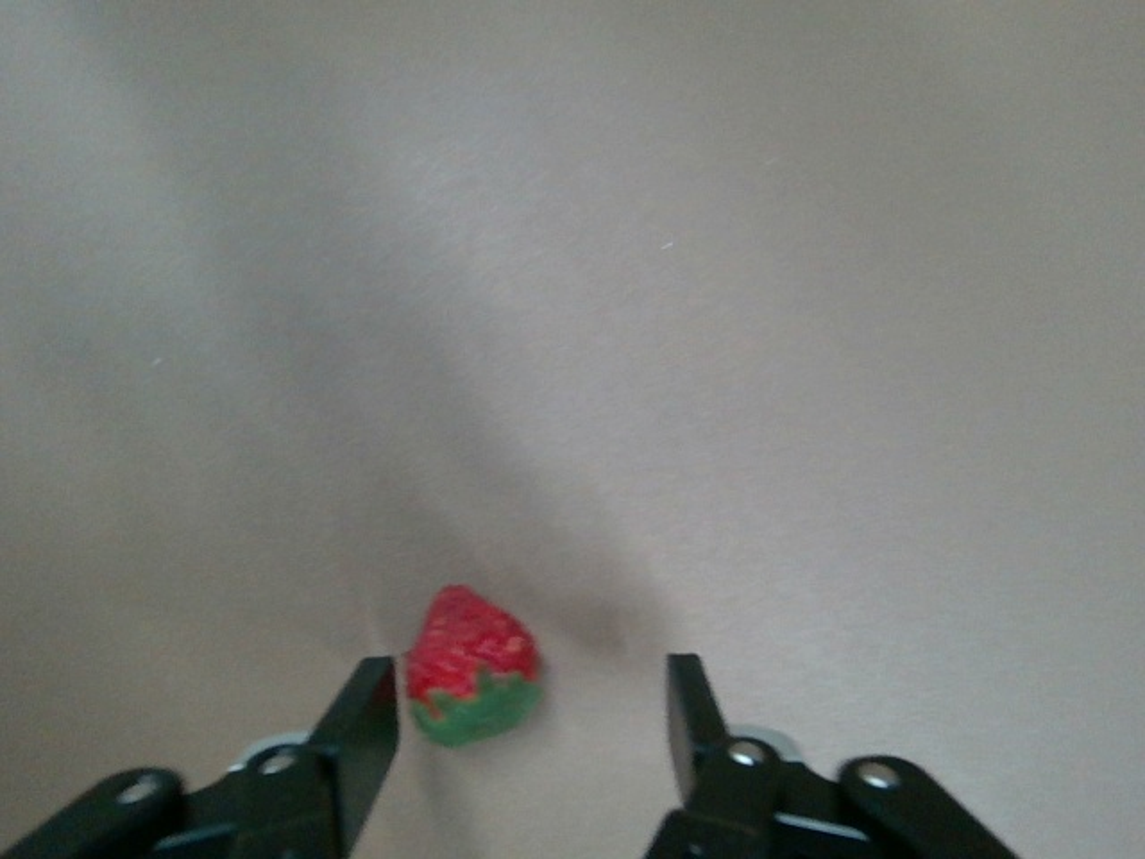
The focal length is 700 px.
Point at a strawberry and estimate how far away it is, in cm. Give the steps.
Pixel: (471, 663)
Opposite edges: (430, 738), (508, 613)
Size in pixels = sqrt((508 - 430)^2 + (738 - 613)^2) = 147 px
True size: about 3.3 cm
Distance from the camera = focal length * true size / size in pixels = 700 * 3.3 / 147 = 15.7 cm
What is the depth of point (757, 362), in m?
0.183
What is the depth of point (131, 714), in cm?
17.0
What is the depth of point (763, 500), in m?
0.178
